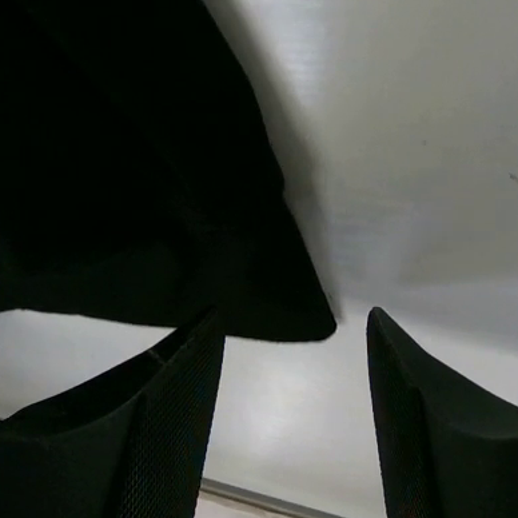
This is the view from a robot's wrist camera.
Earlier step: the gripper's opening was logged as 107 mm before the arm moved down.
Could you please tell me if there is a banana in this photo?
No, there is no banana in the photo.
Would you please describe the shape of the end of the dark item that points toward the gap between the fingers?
It tapers to a corner with a slightly rounded tip.
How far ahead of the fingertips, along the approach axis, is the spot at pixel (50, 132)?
2.0 cm
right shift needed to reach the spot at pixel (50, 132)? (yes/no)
No
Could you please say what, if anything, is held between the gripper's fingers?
Nothing appears to be held, as the gripper's fingers are open and apart.
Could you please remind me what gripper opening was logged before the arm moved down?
107 mm
